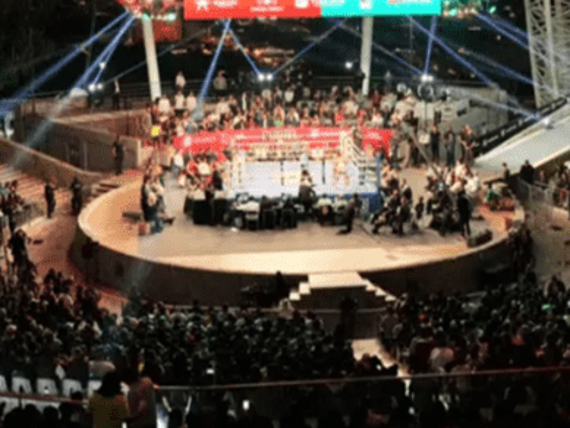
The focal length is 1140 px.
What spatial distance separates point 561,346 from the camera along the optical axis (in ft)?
29.5

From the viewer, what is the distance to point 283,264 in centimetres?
1566

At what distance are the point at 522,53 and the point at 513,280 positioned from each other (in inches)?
656

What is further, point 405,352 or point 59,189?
point 59,189

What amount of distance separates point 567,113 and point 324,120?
5201 millimetres

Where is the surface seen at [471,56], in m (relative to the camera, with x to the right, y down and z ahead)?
(5.26, -4.45, 32.04)

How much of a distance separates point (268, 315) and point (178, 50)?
2176 cm

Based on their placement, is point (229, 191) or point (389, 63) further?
point (389, 63)

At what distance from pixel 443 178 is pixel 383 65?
546 inches

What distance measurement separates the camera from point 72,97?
1129 inches

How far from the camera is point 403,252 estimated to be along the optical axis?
1629 centimetres

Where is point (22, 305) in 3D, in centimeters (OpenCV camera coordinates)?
(-264, 92, 1157)

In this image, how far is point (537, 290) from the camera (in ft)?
40.8

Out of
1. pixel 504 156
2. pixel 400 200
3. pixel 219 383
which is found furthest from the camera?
pixel 504 156

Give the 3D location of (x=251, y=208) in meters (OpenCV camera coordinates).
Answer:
(-0.52, -0.08, 17.74)

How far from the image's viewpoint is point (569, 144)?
22.0 m

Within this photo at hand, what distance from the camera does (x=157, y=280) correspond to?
1597 centimetres

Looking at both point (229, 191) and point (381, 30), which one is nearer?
point (229, 191)

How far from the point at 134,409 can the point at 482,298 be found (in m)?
6.99

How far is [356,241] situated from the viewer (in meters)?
16.9

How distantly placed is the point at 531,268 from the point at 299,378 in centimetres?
881

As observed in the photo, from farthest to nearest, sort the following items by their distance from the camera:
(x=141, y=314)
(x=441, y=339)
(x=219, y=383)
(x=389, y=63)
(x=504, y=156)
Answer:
(x=389, y=63) → (x=504, y=156) → (x=141, y=314) → (x=441, y=339) → (x=219, y=383)

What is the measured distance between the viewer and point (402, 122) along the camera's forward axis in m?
22.6
